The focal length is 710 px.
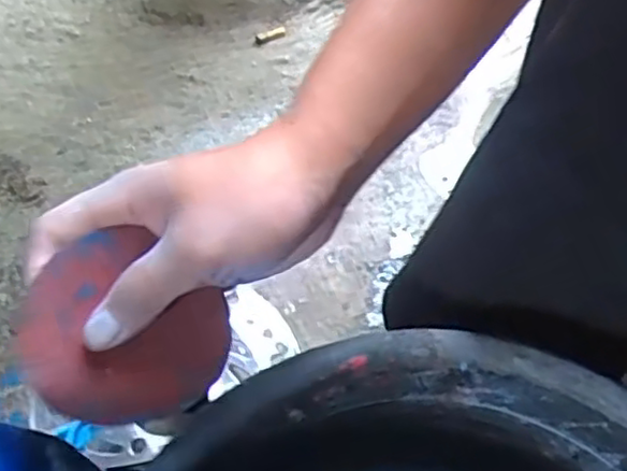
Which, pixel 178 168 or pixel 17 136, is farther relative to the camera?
pixel 17 136

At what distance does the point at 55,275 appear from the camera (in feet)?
1.004

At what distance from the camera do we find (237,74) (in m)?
0.789

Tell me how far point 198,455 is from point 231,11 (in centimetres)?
61.1

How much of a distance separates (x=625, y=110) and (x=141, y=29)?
2.148 ft

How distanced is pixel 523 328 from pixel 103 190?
24.2 cm

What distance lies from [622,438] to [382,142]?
0.610ft

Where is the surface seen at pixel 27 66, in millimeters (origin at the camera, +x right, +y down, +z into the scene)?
(-322, -191, 787)

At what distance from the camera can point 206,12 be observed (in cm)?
81.8

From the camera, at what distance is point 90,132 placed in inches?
29.31

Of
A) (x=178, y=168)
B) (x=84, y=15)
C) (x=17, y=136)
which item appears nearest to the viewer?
(x=178, y=168)

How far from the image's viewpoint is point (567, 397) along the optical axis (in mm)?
353

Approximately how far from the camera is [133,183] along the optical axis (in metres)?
0.305

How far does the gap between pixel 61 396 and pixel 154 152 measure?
0.460 meters

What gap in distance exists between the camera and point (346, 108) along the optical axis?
0.314 meters

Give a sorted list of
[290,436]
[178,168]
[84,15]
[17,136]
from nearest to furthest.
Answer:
[178,168], [290,436], [17,136], [84,15]

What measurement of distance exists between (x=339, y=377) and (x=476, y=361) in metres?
0.068

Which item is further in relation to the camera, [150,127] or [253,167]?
[150,127]

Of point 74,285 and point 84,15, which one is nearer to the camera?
point 74,285

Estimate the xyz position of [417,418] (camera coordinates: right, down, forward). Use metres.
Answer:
(0.059, 0.105, 0.409)

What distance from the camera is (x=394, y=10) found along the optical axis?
322 millimetres

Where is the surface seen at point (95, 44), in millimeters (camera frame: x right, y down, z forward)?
(-250, -218, 803)

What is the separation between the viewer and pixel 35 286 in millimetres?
305
